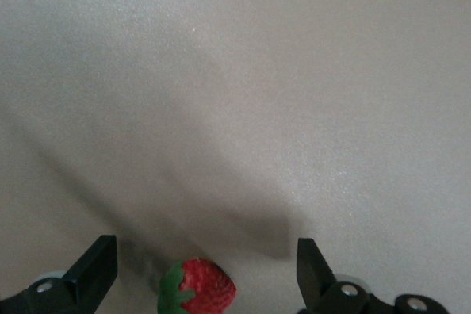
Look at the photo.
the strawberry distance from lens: 0.13 metres
